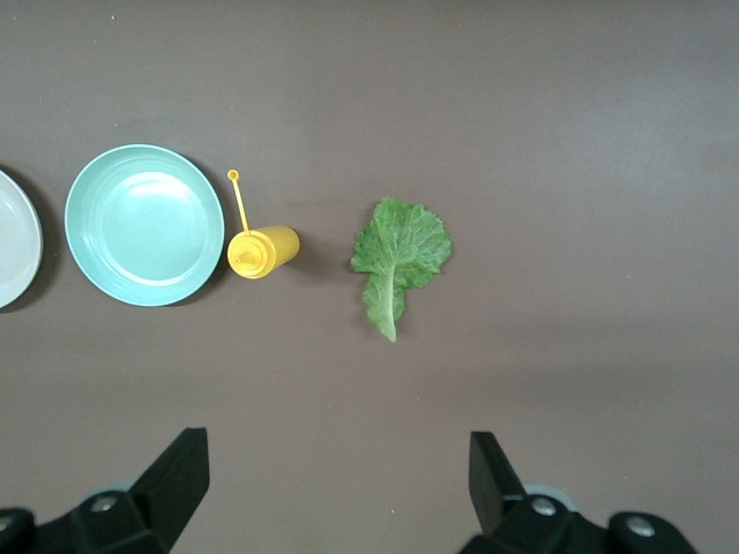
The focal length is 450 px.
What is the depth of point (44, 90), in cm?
55.2
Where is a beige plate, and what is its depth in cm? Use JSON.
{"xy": [9, 248], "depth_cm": 56.9}
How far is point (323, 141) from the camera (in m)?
0.554
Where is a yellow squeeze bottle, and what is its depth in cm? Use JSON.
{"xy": [263, 251], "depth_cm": 42.5}
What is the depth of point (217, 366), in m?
0.599
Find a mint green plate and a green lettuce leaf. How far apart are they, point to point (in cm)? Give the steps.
Mint green plate: pixel (144, 225), depth ≈ 56.8 cm
Green lettuce leaf: pixel (398, 254), depth ≈ 55.2 cm
Gap across the image ≈ 32.6 cm
Depth gap = 56.8 − 55.2 = 1.6 cm
Distance = √(gap across the image² + depth gap²) = √(32.6² + 1.6²) = 32.6 cm
